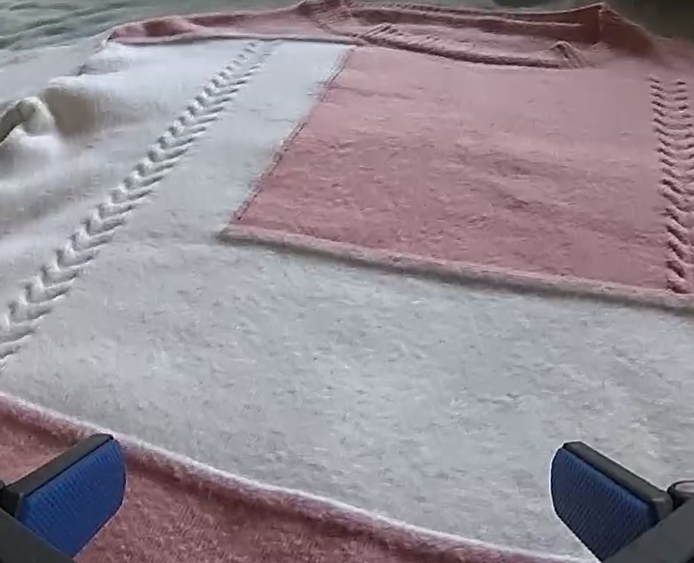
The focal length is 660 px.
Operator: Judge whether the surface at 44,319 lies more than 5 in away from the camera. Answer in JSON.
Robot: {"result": true}
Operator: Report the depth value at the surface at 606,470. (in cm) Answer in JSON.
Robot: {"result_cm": 10.9}
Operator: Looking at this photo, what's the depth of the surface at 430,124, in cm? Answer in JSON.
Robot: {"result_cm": 30.4}
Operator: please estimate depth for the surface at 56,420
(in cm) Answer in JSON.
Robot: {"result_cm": 18.3}
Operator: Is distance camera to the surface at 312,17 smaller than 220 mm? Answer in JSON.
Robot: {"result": false}
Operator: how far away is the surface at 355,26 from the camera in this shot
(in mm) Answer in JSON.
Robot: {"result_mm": 419}
